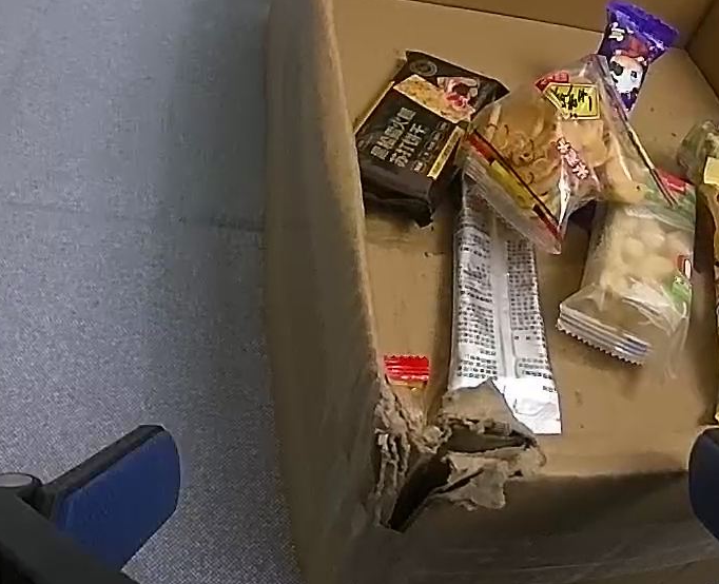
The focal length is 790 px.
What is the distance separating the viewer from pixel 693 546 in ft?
0.669

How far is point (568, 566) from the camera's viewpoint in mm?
198

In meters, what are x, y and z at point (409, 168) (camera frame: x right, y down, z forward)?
(0.020, -0.051, 0.320)

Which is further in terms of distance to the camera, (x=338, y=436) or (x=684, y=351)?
(x=684, y=351)

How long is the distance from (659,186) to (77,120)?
10.94 inches

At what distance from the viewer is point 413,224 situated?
0.325 m

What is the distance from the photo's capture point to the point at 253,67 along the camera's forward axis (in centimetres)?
41.6

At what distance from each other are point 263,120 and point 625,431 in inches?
9.21

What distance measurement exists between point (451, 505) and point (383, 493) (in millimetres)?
14

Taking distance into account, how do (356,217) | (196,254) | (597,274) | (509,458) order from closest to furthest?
1. (509,458)
2. (356,217)
3. (597,274)
4. (196,254)

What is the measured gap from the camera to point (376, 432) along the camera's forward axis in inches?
5.96

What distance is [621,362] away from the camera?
0.297m

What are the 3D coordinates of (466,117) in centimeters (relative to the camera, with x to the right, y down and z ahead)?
(4.8, -7.9, 34.7)

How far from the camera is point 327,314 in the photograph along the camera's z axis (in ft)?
0.631

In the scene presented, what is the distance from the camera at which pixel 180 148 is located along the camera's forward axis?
0.368m

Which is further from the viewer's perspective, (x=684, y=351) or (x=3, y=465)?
(x=684, y=351)

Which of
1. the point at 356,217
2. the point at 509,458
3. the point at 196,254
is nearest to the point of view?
the point at 509,458

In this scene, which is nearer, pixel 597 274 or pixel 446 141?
pixel 597 274

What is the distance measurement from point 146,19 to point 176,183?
13.2 cm

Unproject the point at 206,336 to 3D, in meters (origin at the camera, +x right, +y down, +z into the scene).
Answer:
(-0.061, 0.018, 0.307)

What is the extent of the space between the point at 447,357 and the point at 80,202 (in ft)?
0.578

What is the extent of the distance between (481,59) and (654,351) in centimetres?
20.7

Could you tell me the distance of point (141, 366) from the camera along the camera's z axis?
292 mm
